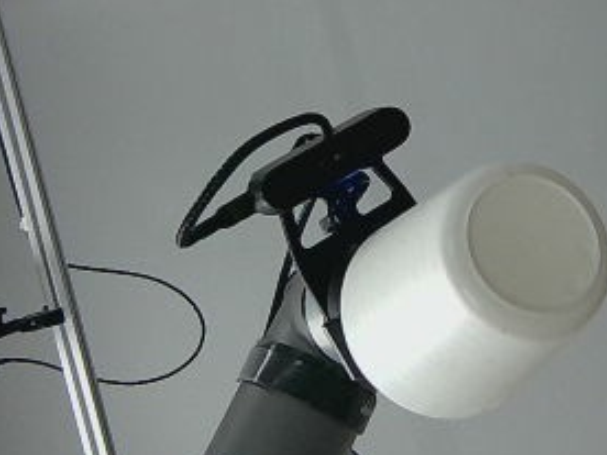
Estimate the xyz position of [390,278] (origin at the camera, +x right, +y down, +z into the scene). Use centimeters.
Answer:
(3.4, 2.0, 39.9)

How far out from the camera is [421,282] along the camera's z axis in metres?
0.371

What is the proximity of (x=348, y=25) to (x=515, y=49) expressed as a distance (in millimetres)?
431

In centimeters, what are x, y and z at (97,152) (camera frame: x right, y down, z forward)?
(-52.2, -19.4, 268.1)

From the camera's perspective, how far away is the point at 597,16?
2.505 m

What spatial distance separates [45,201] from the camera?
1396 millimetres

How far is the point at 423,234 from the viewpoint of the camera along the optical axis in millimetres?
376

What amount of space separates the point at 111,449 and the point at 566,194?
45.96 inches

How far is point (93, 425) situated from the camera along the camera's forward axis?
1.414 metres

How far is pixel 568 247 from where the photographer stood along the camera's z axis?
0.350 m

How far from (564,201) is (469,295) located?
4.7 centimetres

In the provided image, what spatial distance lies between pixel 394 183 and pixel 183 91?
2165mm

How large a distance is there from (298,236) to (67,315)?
91.1 cm

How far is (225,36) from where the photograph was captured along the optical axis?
2.613 metres

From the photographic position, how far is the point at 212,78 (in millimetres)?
2627

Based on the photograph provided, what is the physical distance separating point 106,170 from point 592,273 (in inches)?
95.11

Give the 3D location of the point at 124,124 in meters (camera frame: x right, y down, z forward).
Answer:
(-0.455, -0.266, 2.665)

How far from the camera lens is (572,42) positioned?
2.518m
